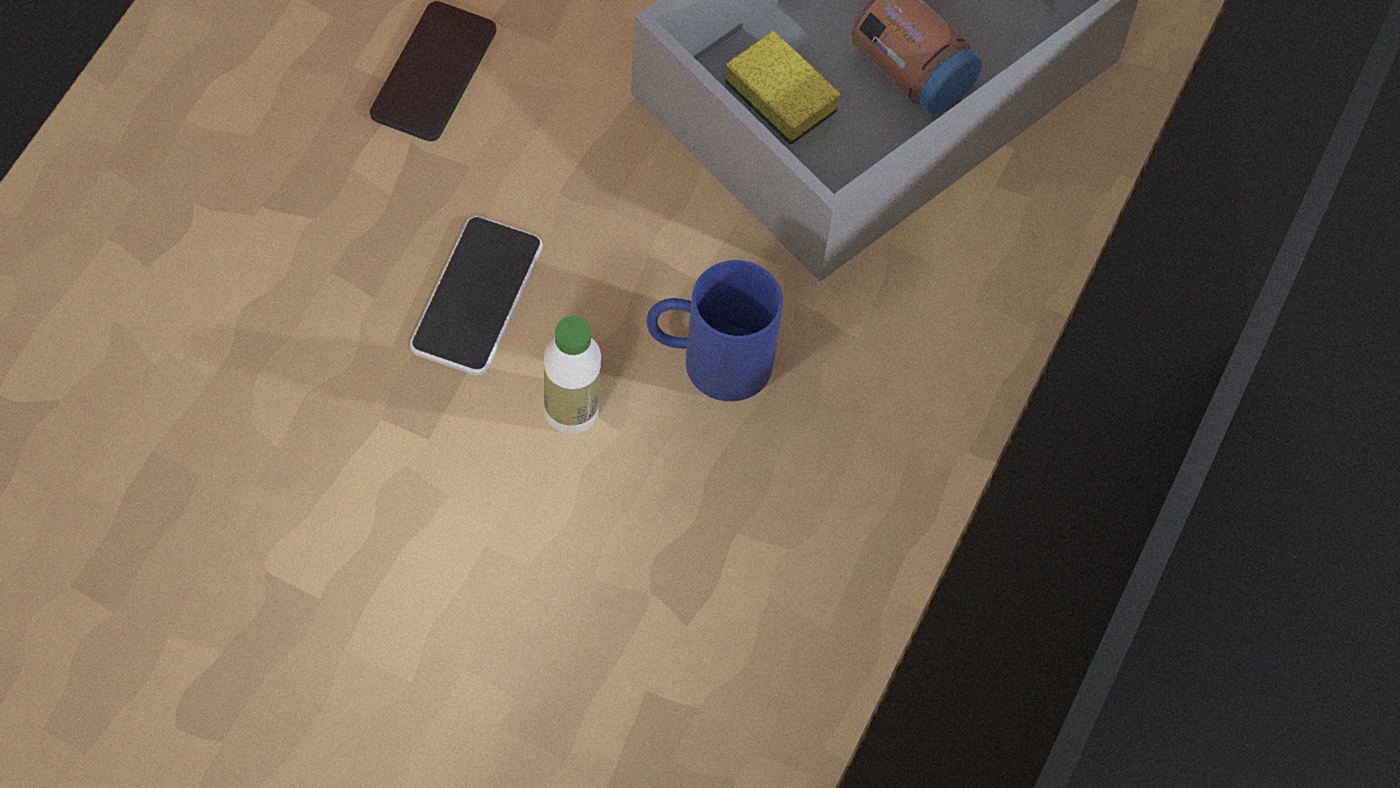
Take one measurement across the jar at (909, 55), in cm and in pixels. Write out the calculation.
True size ≈ 7.1 cm
Edge pixels: (889, 78), (942, 20)
Apparent size = sqrt((942 - 889)^2 + (78 - 20)^2) = 79 px
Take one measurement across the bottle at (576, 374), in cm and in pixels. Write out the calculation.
True size ≈ 4.6 cm
Edge pixels: (544, 374), (599, 374)
Apparent size = 599 - 544 = 55 px
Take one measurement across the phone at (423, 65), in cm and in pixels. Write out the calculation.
True size ≈ 6.9 cm
Edge pixels: (401, 53), (465, 88)
Apparent size = sqrt((465 - 401)^2 + (88 - 53)^2) = 73 px
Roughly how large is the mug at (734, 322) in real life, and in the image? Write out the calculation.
True size ≈ 10.8 cm
Edge pixels: (686, 365), (778, 285)
Apparent size = sqrt((778 - 686)^2 + (365 - 285)^2) = 122 px
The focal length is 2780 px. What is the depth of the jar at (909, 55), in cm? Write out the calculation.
Distance = focal length * true size / apparent size = 2780 * 7.1 / 79 = 249.8 cm
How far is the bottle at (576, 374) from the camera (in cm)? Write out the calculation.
Distance = focal length * true size / apparent size = 2780 * 4.6 / 55 = 232.5 cm
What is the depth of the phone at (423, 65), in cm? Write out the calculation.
Distance = focal length * true size / apparent size = 2780 * 6.9 / 73 = 262.8 cm
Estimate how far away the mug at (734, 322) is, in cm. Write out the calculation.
Distance = focal length * true size / apparent size = 2780 * 10.8 / 122 = 246.1 cm
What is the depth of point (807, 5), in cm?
261.1
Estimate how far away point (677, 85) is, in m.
2.466
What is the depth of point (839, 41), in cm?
259.3
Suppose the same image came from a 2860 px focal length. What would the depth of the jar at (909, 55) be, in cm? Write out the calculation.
Distance = focal length * true size / apparent size = 2860 * 7.1 / 79 = 257.0 cm
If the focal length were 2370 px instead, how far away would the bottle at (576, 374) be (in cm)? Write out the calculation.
Distance = focal length * true size / apparent size = 2370 * 4.6 / 55 = 198.2 cm
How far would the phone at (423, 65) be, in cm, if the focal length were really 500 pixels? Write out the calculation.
Distance = focal length * true size / apparent size = 500 * 6.9 / 73 = 47.3 cm
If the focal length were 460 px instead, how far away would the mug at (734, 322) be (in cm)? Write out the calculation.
Distance = focal length * true size / apparent size = 460 * 10.8 / 122 = 40.7 cm
